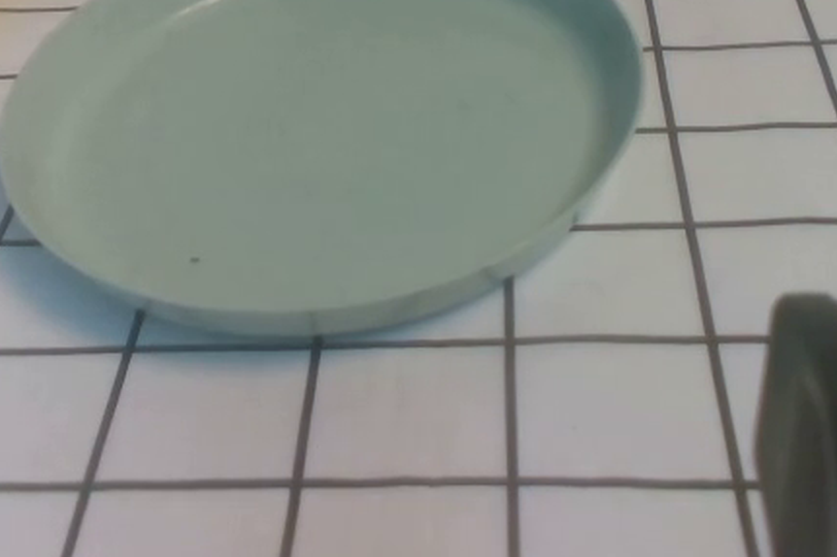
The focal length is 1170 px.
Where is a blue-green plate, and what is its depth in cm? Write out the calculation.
Position in the image: (319, 92)
Endpoints: (0, 125), (634, 125)
Size in pixels = 634 - 0 = 634 px
Real size: about 18.5 cm
Depth = focal length * real size / size in pixels = 1170 * 18.5 / 634 = 34.1 cm
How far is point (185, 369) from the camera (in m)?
0.300
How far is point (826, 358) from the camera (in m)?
0.102
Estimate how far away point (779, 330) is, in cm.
11.4
